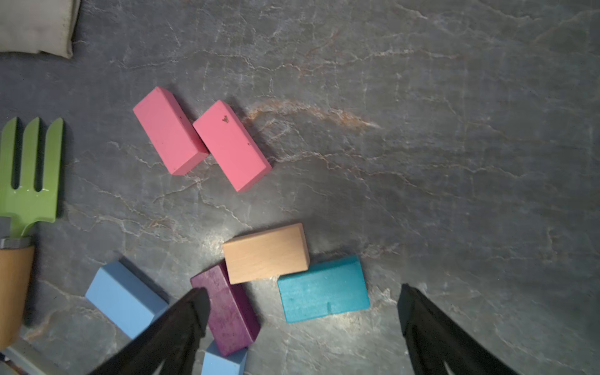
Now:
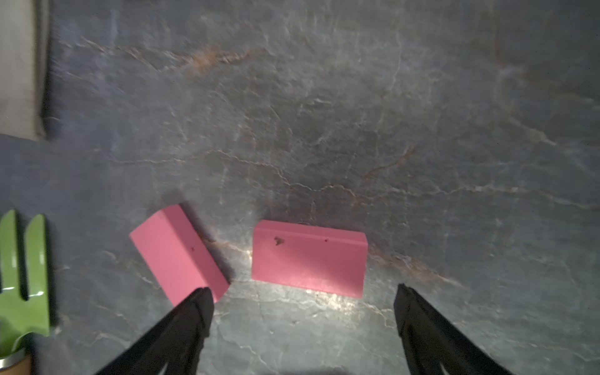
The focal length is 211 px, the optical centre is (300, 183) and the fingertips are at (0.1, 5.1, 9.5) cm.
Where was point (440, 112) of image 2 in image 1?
[352, 5]
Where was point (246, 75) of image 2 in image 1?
out of view
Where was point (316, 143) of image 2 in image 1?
[272, 36]
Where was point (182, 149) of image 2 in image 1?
[176, 53]
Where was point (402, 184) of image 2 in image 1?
[332, 57]
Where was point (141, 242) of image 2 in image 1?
[141, 114]
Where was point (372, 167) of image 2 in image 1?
[310, 48]
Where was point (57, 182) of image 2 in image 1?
[78, 91]
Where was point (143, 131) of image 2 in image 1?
[148, 43]
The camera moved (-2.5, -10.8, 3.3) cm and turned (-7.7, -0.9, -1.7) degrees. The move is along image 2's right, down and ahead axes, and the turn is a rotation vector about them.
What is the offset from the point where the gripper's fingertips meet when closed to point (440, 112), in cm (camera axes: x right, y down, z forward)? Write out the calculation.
Match in image 1: (352, 5)
Lens distortion: small, but non-square pixels can throw off triangulation
Estimated depth ≈ 10.5 cm
Right of the camera ≈ 7.0 cm
Down from the camera ≈ -3.3 cm
From the fingertips = (right, down, depth) - fingertips = (7.0, -3.3, 10.5) - (0.1, 5.1, 9.5) = (6.9, -8.4, 1.0) cm
Is that point where the fingertips would close? no
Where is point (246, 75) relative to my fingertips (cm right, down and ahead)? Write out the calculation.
Match in image 1: out of view, so can't triangulate
Estimated depth ≈ 11.9 cm
Right of the camera ≈ -3.1 cm
Down from the camera ≈ -5.7 cm
From the fingertips = (right, down, depth) - fingertips = (-3.1, -5.7, 11.9) - (0.1, 5.1, 9.5) = (-3.2, -10.8, 2.4) cm
Is that point where the fingertips would close? no
